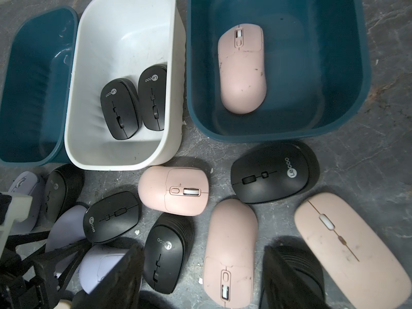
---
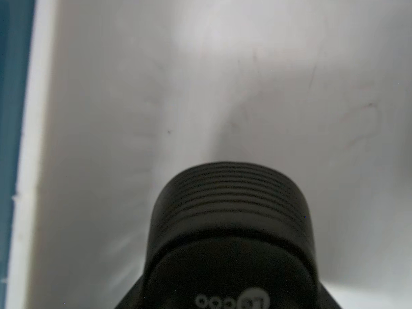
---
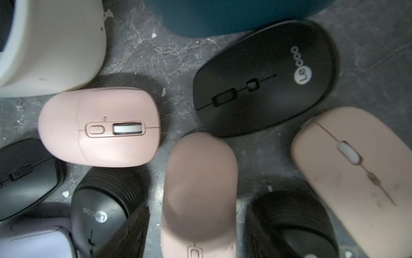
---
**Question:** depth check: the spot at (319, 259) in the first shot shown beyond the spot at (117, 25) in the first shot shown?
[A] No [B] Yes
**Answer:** [A] No

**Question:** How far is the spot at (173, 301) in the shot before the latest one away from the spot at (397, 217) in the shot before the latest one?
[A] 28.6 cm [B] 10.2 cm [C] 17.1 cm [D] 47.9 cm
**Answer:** [B] 10.2 cm

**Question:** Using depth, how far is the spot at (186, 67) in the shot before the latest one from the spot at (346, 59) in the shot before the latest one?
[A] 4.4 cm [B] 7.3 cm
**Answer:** [B] 7.3 cm

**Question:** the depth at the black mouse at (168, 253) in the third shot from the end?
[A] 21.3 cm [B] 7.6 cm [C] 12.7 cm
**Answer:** [A] 21.3 cm

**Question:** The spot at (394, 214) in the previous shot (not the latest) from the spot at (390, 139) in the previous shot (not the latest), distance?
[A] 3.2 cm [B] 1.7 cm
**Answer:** [A] 3.2 cm

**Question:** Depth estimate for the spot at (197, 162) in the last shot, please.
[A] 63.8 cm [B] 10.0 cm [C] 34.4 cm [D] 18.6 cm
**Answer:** [B] 10.0 cm

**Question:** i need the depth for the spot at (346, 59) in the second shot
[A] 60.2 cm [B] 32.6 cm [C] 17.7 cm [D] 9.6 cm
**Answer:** [D] 9.6 cm

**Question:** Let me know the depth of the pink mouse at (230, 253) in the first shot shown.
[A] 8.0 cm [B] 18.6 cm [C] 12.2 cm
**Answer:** [B] 18.6 cm

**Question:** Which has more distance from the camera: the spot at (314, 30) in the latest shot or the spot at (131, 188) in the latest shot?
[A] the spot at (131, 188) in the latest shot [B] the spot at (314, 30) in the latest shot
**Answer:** [A] the spot at (131, 188) in the latest shot

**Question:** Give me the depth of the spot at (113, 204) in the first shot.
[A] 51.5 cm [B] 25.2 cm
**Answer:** [B] 25.2 cm

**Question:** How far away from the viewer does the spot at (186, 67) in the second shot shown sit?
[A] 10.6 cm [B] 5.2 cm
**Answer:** [A] 10.6 cm

